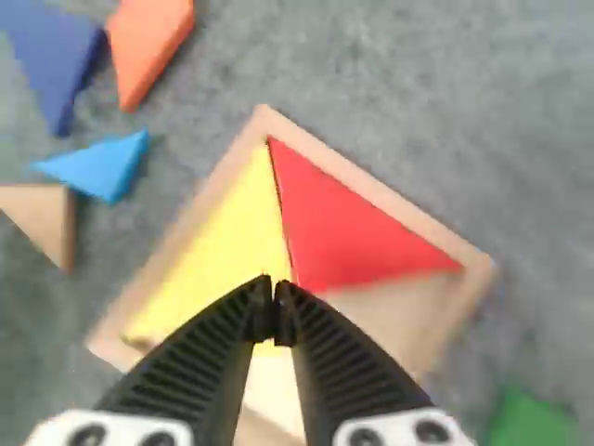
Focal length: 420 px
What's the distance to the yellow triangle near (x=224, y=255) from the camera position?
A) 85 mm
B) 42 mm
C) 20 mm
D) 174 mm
D
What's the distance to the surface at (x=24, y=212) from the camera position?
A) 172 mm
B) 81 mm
A
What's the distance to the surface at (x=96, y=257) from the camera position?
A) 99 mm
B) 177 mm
B
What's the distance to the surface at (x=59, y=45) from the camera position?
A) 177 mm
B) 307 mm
A
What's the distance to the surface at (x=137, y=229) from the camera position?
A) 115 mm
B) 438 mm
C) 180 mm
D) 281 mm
C
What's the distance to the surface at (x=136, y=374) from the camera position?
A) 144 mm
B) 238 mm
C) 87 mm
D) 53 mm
C
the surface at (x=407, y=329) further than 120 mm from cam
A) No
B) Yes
B
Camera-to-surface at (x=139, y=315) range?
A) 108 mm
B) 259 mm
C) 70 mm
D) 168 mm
D
